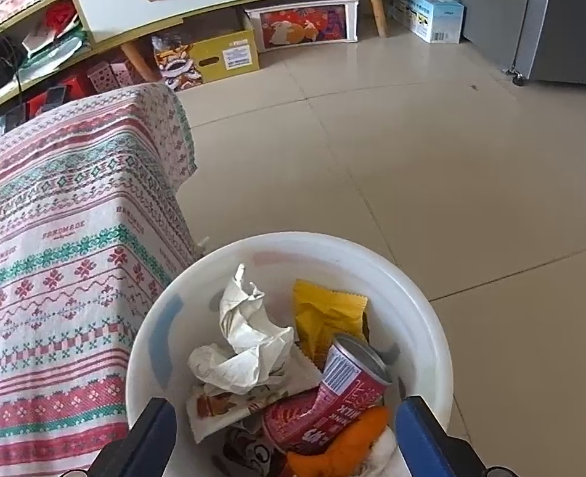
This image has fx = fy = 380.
Input: Which has the larger distance to the camera, the surface at (124, 358) or the surface at (275, 273)?
Output: The surface at (275, 273) is more distant.
Input: Which has the larger distance to the camera, the surface at (286, 398) or the surface at (226, 154)?
Output: The surface at (226, 154) is more distant.
Input: Which has the larger distance to the camera, the surface at (198, 286) or the surface at (427, 91)?
Output: The surface at (427, 91) is more distant.
